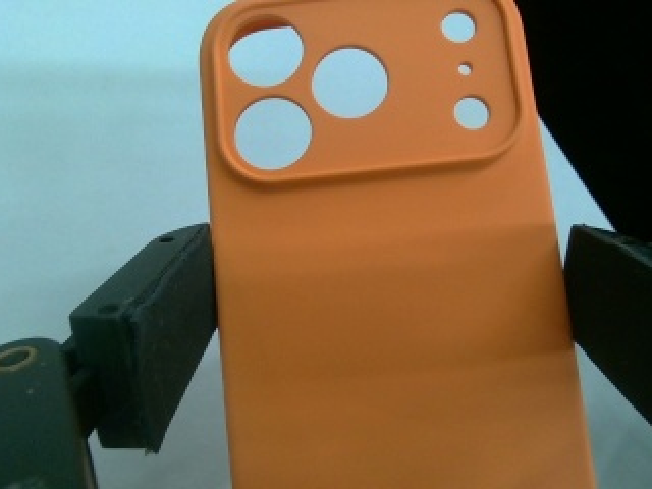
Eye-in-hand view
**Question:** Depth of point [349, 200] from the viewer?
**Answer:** 88 millimetres

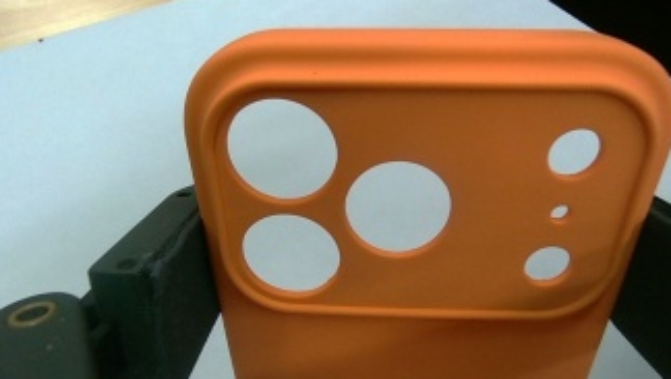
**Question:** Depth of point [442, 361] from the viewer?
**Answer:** 89 millimetres

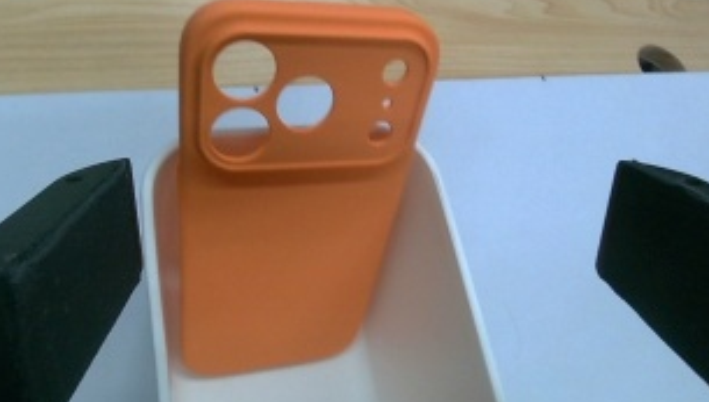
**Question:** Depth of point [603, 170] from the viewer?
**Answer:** 340 millimetres

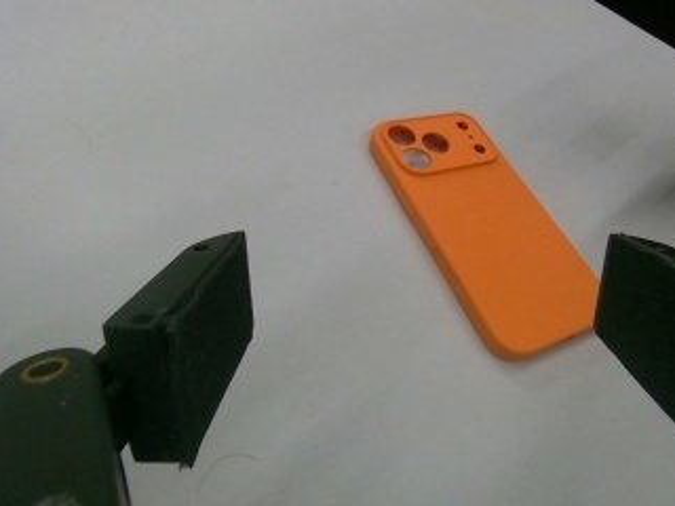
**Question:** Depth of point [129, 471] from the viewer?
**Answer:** 159 millimetres

